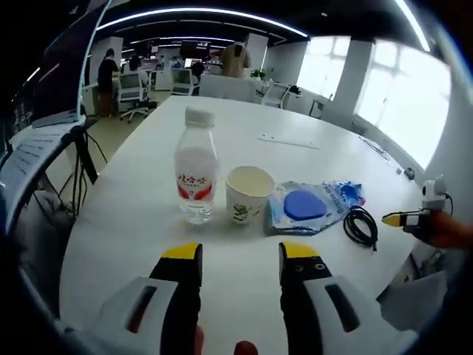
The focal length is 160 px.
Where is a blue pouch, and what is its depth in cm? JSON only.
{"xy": [338, 196], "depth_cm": 32.4}
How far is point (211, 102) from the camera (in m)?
0.84
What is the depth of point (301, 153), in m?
0.52
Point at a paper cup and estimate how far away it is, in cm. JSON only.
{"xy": [250, 185], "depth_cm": 22.6}
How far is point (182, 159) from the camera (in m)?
0.16
